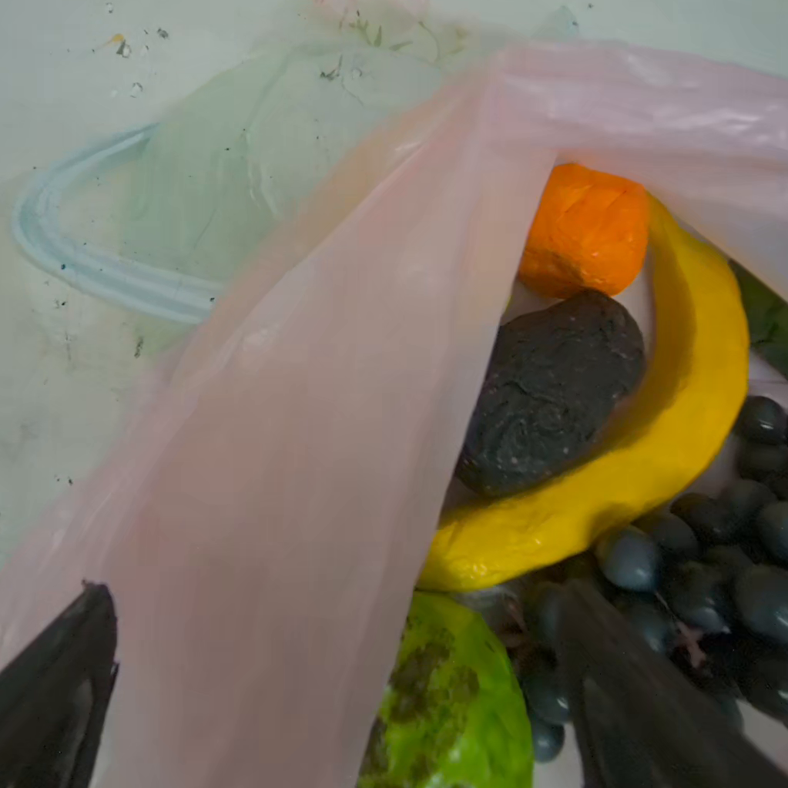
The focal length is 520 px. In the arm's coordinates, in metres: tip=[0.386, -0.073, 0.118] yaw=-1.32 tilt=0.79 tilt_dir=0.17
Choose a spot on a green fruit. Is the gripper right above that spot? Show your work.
Green fruit: at (452, 728)
Spot straight below the gripper: (312, 561)
Gap right in the picture ≈ 0.032 m
Gap up in the picture ≈ -0.031 m
Picture right, in the arm's axes = (cos(yaw), sin(yaw)) = (cos(-1.32), sin(-1.32)) = (0.248, -0.969)
Picture up, in the arm's axes = (-sin(yaw), cos(yaw)) = (0.969, 0.248)
Move = gap right × picture right + gap up × picture up = 0.032 × (0.248, -0.969) + (-0.031) × (0.969, 0.248) = (-0.022, -0.039) m
Goal = tip + move = (0.386, -0.073) + (-0.022, -0.039) = (0.364, -0.112) m
Length of the move = √((-0.022)² + (-0.039)²) = 0.045 m
Lined up (within 0.02 m)? 0.045 ≥ 0.02, so no
